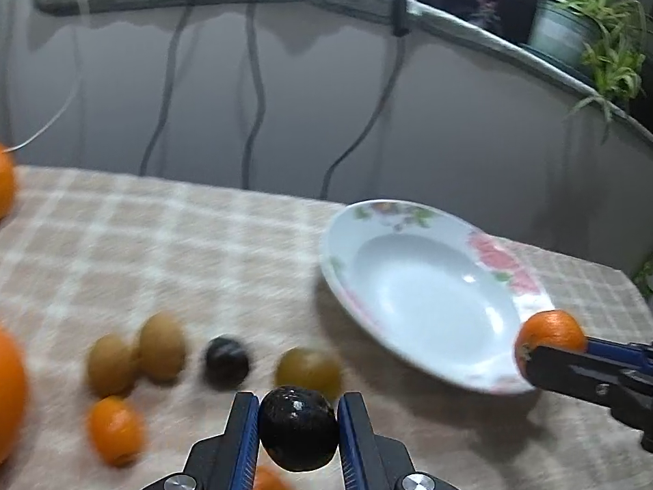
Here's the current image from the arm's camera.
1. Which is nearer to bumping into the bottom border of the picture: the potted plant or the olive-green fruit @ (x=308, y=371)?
the olive-green fruit
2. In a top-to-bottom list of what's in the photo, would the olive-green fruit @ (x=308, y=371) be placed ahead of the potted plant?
no
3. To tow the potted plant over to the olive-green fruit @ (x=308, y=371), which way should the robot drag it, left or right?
left
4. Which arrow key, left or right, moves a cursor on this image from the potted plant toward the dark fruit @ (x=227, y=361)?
left
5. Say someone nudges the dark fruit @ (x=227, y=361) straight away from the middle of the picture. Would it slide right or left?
left
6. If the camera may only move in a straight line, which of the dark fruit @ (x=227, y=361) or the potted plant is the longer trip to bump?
the potted plant
